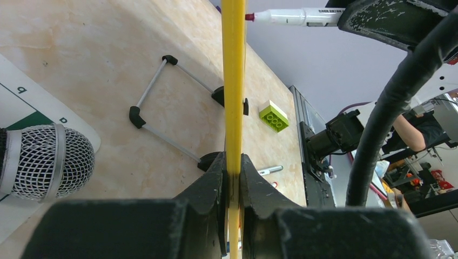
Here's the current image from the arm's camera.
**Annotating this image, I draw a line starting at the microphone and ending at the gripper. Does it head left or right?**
right

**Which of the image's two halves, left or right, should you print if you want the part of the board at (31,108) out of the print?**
right

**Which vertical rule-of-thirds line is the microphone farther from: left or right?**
right

